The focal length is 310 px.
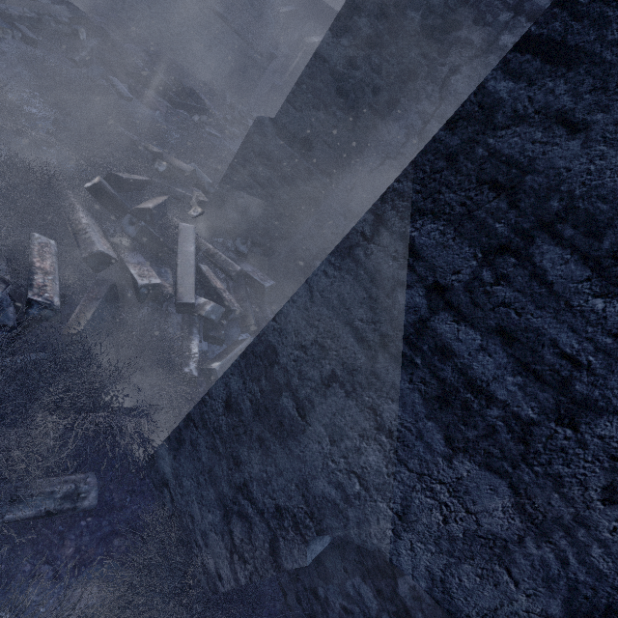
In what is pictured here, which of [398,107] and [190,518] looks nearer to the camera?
[190,518]

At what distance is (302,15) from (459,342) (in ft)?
88.5

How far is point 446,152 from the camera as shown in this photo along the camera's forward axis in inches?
49.7

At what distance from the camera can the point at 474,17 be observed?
3543 millimetres

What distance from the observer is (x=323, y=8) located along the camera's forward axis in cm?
1916

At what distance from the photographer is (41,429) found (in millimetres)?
2049

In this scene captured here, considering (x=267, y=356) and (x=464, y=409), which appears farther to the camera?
(x=267, y=356)

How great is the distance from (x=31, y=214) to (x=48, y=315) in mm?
1508

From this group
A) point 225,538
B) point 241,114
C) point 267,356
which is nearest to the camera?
point 267,356

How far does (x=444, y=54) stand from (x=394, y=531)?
15.9 feet

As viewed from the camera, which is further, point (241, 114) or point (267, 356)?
point (241, 114)

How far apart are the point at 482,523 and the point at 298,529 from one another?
36.9 inches

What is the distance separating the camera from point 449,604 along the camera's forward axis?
46.9 inches

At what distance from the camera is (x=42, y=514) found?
192 cm

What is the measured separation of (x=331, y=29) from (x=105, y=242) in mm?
3793

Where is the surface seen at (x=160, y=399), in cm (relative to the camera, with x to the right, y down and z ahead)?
(-131, 80, 274)

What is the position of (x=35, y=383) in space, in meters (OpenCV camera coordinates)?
(-2.00, 0.55, 2.25)

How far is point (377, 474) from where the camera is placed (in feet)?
4.56

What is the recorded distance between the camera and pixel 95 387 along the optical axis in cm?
240

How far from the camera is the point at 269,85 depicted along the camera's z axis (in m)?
21.7

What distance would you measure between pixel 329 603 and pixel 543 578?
79.6 inches

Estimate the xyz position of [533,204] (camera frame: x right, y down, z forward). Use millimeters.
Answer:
(785, -367, 1081)

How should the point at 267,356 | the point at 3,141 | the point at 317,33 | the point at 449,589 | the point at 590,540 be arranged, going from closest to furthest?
the point at 590,540 → the point at 449,589 → the point at 267,356 → the point at 3,141 → the point at 317,33
